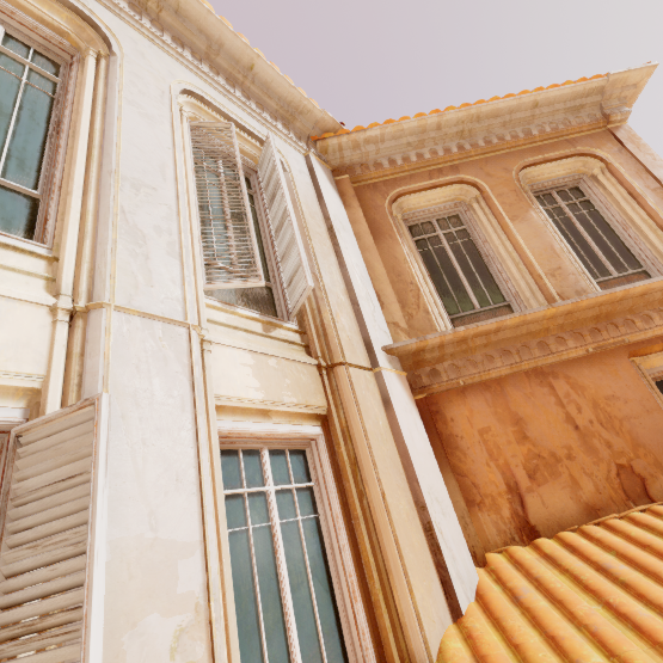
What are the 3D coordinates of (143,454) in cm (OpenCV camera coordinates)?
(-102, 67, 208)

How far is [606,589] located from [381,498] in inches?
75.0

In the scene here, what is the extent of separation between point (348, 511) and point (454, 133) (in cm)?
634

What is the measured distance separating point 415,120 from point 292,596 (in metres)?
6.76

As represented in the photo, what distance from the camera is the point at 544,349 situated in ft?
16.0

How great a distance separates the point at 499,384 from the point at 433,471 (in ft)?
5.26

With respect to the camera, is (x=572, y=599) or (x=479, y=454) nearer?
(x=572, y=599)

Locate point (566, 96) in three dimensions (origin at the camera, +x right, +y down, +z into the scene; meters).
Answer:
(4.06, -4.06, 6.66)

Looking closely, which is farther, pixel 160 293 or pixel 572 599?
pixel 572 599

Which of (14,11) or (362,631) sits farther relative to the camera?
(14,11)

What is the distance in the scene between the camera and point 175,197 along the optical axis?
133 inches

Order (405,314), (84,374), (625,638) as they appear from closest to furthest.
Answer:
(84,374) → (625,638) → (405,314)

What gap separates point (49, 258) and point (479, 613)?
424cm

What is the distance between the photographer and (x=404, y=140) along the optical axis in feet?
21.6

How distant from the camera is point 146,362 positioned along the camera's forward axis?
237 cm

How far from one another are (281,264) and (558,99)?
19.6ft

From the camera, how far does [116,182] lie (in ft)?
9.70

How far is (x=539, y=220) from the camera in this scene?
595 cm

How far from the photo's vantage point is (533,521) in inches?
160

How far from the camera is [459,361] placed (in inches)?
190

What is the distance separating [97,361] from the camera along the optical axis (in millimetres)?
2167

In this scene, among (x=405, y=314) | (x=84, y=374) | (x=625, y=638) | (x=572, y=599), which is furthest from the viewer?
(x=405, y=314)

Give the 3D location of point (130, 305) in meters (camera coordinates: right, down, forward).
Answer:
(-1.31, -0.17, 2.50)
